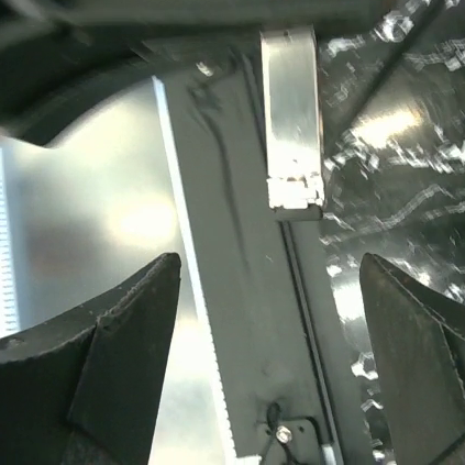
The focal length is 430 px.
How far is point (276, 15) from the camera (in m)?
0.104
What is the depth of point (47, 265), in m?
0.642
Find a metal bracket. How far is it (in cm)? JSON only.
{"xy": [288, 52], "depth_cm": 11.0}
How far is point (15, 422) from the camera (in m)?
0.057
